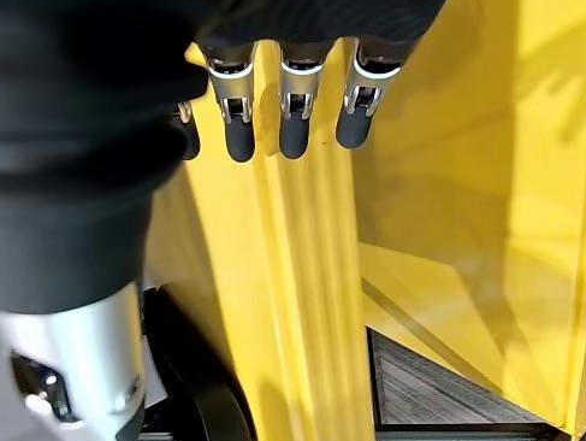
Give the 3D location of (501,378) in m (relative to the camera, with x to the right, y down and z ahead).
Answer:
(0.268, 0.204, 0.504)

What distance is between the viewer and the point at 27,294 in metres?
0.060

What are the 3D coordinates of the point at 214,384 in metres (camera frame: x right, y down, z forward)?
(-0.059, 0.124, 0.286)

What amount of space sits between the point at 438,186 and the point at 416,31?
44.0 centimetres

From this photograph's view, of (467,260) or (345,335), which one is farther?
(467,260)

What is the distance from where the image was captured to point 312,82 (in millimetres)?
124

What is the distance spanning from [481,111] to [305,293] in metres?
0.343

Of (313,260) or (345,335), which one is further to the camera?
(345,335)

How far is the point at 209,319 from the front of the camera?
0.916ft

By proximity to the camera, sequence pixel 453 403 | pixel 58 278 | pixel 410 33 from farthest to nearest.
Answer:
pixel 453 403, pixel 410 33, pixel 58 278

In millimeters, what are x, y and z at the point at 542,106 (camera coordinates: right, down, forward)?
(236, -108, 370)

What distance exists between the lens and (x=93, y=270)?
0.062 metres

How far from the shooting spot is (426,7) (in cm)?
7.4

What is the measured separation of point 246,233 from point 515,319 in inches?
16.18

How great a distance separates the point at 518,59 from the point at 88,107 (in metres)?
0.432

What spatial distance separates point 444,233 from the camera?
50.6 centimetres

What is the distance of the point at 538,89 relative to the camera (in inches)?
14.51

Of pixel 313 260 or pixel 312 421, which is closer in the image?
pixel 313 260

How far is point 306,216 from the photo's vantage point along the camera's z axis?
0.172 meters

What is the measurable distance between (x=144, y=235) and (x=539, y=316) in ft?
1.601

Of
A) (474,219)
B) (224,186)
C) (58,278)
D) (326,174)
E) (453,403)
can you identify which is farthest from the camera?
(453,403)

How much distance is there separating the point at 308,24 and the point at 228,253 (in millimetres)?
159

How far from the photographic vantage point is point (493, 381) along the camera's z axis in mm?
515
